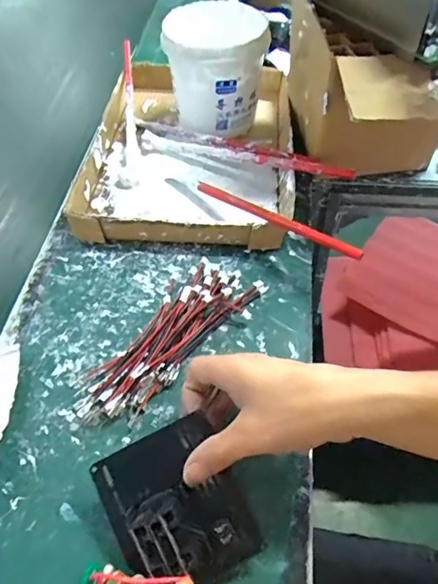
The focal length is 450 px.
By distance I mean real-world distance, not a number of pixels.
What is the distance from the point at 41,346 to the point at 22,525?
14.7 centimetres

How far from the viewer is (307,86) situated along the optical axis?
1.689 ft

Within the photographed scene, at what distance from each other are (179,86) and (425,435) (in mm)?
483

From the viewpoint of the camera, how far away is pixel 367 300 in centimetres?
97.1

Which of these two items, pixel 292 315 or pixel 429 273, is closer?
pixel 292 315

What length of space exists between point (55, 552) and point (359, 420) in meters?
0.230

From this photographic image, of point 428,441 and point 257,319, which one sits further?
point 257,319

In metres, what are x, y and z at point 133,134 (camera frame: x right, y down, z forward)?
(-0.108, -0.200, 0.571)

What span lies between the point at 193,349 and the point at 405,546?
0.323 metres

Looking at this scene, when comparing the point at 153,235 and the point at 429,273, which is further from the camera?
the point at 429,273

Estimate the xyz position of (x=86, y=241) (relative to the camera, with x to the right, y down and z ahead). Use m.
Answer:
(-0.142, -0.054, 0.486)

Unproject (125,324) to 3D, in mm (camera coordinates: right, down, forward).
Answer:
(-87, 31, 423)

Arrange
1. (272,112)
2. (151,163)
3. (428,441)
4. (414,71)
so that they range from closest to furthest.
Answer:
(428,441)
(414,71)
(151,163)
(272,112)

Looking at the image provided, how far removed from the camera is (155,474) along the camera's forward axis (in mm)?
312

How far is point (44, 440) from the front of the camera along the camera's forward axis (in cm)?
36.1

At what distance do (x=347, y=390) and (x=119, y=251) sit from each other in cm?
29.8

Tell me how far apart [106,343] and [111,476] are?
0.133 m

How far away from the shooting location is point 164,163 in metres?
0.561

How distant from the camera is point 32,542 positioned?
319mm

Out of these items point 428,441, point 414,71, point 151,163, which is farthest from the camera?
point 151,163

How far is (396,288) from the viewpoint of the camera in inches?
39.38

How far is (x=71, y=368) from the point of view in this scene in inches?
15.63

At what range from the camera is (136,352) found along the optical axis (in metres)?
0.401
